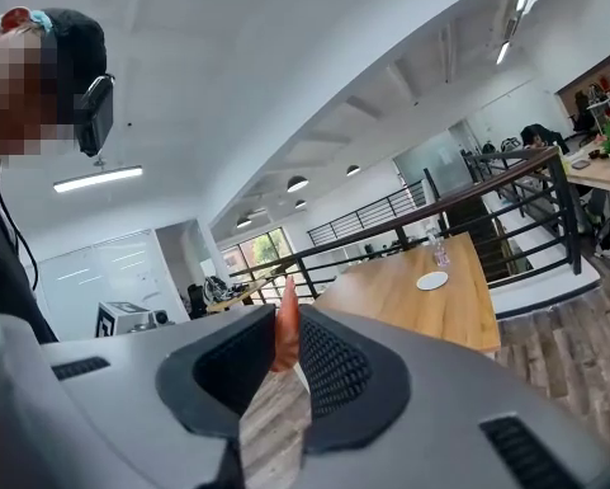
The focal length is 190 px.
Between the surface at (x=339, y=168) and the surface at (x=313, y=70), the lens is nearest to the surface at (x=313, y=70).
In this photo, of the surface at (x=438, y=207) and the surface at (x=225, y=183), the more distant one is the surface at (x=225, y=183).
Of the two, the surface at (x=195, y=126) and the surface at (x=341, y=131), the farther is the surface at (x=341, y=131).
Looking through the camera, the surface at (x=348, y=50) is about 1.00 meters away.
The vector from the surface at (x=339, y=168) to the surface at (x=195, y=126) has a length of 5.66 meters.
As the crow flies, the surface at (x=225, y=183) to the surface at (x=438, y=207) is 2.74 meters.
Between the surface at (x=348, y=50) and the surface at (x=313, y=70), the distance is 0.36 meters.
